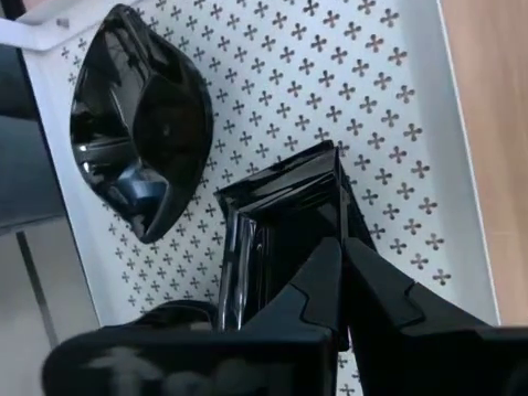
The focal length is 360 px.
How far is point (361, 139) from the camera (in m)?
0.160
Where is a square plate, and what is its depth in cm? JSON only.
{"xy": [283, 237], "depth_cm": 14.2}
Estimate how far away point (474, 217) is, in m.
0.147
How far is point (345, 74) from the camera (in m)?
0.158
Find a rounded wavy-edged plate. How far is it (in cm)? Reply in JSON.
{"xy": [139, 138], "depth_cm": 16.4}
